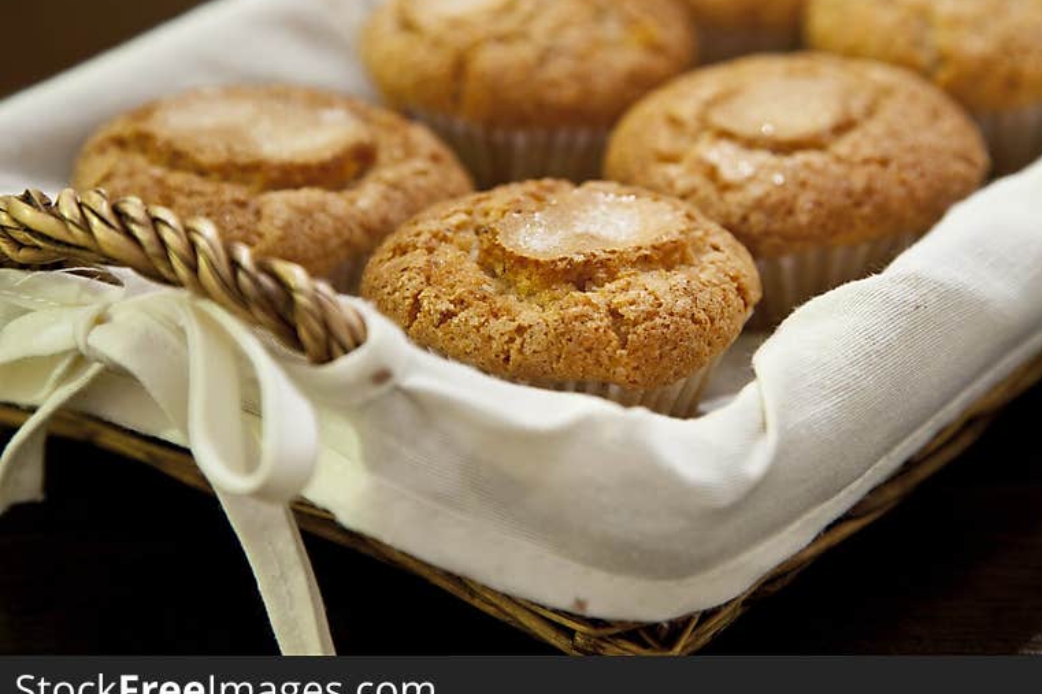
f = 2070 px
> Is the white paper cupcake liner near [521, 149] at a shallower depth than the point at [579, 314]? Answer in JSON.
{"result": false}
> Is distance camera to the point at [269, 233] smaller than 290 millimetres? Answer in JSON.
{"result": false}
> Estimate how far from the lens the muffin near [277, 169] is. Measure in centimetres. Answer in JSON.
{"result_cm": 41.3}
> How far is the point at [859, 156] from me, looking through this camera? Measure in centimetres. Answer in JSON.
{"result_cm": 42.1}
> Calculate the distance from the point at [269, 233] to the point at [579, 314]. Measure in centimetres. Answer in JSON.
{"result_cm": 7.1}
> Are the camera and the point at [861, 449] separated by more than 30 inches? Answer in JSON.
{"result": false}
